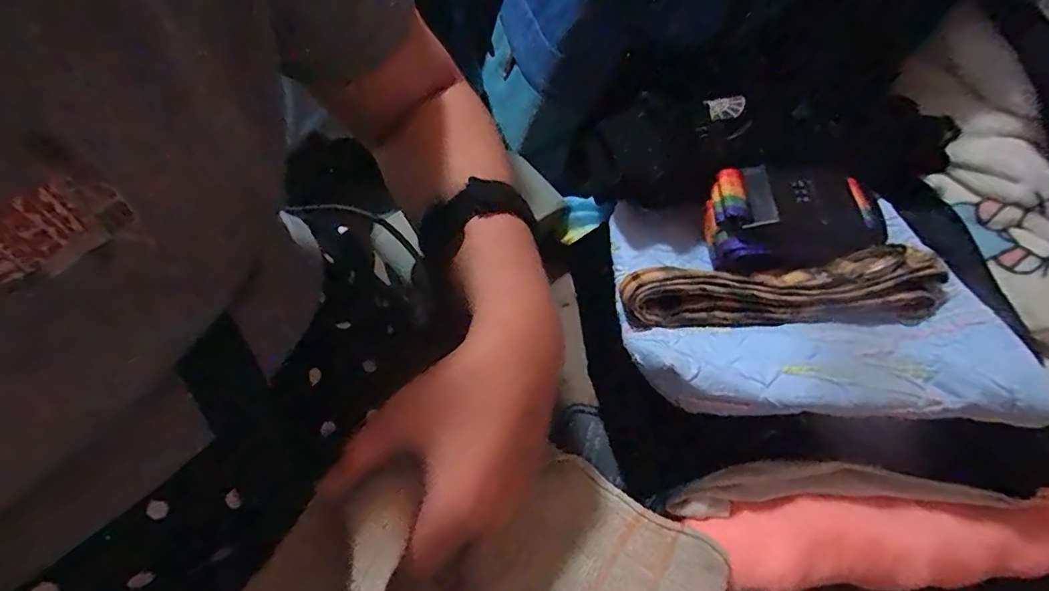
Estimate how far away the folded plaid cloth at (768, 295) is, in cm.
32.0
